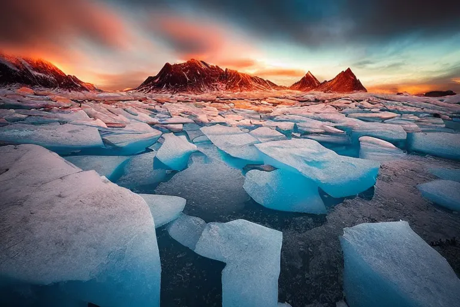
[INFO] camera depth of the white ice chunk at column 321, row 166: 2.666 meters
